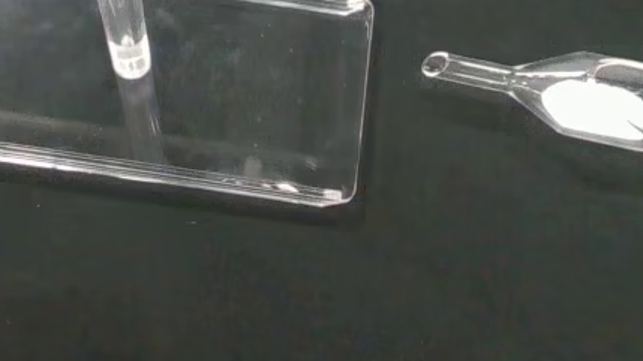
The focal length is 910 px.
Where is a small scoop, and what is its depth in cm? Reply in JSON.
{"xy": [597, 98], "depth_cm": 37.7}
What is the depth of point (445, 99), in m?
0.387
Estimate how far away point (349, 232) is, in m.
0.362
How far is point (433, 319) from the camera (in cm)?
35.0
